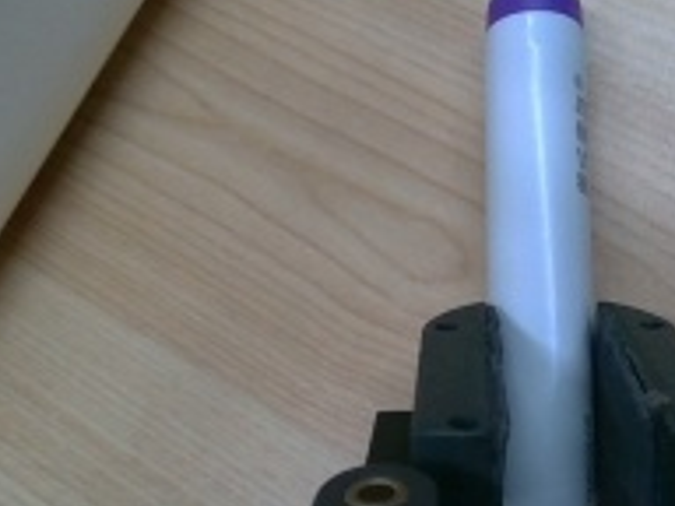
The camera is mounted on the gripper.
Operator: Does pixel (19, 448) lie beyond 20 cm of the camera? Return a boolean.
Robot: false
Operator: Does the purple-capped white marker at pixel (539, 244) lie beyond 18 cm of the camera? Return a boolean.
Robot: false
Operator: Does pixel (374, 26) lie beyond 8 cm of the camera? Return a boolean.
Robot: true
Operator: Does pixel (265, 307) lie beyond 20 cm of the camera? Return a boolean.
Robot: false
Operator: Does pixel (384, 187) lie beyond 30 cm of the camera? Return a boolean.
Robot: false
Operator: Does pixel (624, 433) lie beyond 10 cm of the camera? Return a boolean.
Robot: false
